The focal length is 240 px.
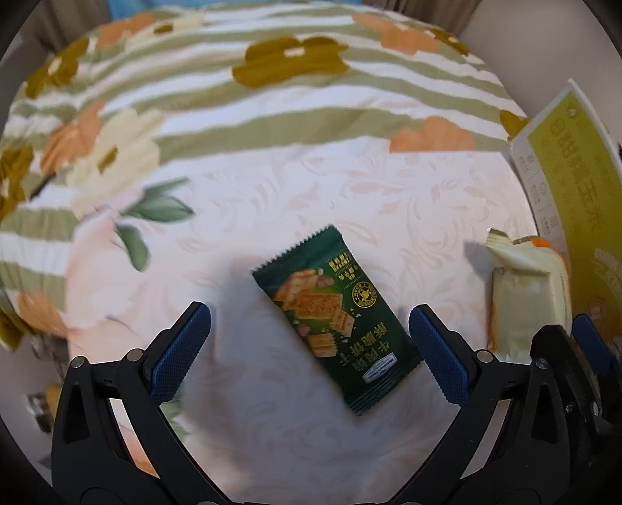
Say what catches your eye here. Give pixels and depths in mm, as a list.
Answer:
- floral striped duvet (273, 97): 391 mm
- dark green cracker packet (333, 318): 118 mm

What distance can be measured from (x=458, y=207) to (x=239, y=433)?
8.28 inches

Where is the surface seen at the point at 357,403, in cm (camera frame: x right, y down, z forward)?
(2.6, 9.1, 10.8)

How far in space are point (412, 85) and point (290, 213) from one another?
552mm

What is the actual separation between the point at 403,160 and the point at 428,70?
23.73 inches

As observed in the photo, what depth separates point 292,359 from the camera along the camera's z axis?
0.12 m

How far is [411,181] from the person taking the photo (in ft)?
0.53

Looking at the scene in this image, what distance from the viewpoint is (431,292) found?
133 mm

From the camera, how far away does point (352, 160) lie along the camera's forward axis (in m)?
0.17

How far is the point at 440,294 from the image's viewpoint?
133 mm

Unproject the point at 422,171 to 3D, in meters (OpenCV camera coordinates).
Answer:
(0.087, -0.052, 0.168)

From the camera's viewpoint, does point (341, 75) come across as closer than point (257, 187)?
No

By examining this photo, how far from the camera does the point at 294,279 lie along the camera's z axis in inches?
4.80

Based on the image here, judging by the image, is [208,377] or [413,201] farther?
[413,201]

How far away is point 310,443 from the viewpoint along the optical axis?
99 mm

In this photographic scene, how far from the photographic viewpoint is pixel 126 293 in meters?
0.11

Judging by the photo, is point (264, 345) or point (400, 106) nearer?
point (264, 345)

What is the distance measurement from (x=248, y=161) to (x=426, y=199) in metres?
0.28
